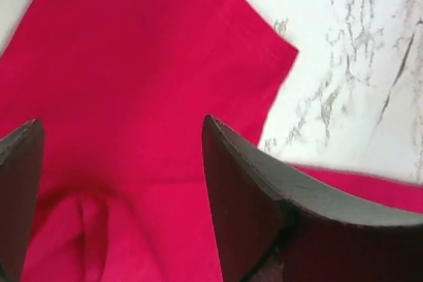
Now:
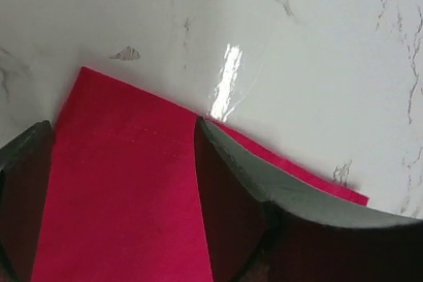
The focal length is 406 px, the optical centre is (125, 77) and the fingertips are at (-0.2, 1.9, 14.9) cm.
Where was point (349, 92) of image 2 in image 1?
out of view
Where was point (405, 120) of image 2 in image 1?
[329, 0]
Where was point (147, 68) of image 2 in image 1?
out of view
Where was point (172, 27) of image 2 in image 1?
out of view
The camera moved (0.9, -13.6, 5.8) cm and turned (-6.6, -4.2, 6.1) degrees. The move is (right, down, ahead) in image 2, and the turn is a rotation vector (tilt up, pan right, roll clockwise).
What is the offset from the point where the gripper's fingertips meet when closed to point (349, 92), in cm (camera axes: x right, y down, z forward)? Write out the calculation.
In image 1: out of view, so can't triangulate
Estimated depth ~ 20.6 cm
Right of the camera = (x - centre x) * depth / focal length = (349 - 125) * 20.6 / 406 = 11.4 cm
Down from the camera = (y - centre y) * depth / focal length = (92 - 77) * 20.6 / 406 = 0.8 cm
From the fingertips = (right, down, depth) - fingertips = (11.4, 0.8, 20.6) - (-0.2, 1.9, 14.9) = (11.6, -1.1, 5.7) cm
If I closed now, would that point be between the fingertips? no
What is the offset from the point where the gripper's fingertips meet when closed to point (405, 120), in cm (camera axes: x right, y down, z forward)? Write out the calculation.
In image 1: (329, 0)
Lens distortion: small
With the camera's turn undone = (329, 0) rotated by (6.6, 4.2, -6.1) degrees = (363, -79)
Disparity in y = -79 - 120 = -199 px
Pixels from centre = -79 - 77 = -156 px
Depth = (focal length * move down - pixels from centre * move ahead) / disparity = (406 * (-13.6) - (-156) * 5.8) / (-199) = (-5521.6 - (-904.8)) / (-199) = -4616.8 / (-199) = 23.2 cm
Right of the camera ~ 16.3 cm
Down from the camera ~ 2.5 cm
From the fingertips = (right, down, depth) - fingertips = (16.3, 2.5, 23.2) - (-0.2, 1.9, 14.9) = (16.5, 0.6, 8.3) cm
If I closed now, would that point be between the fingertips? no
